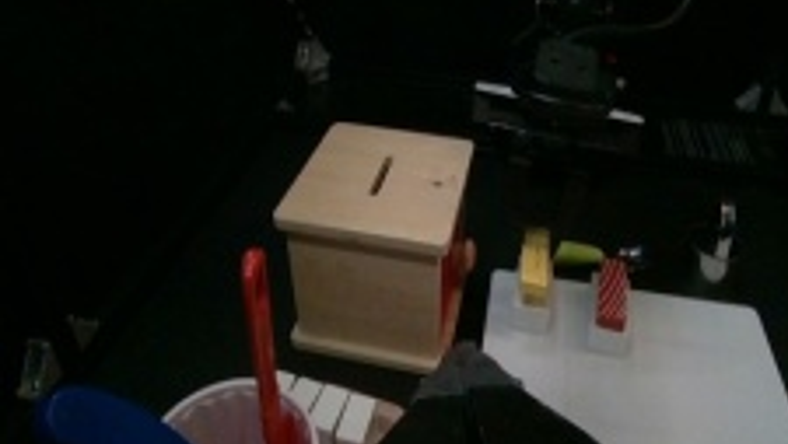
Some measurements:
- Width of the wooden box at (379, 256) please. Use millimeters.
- Approx. 169 mm
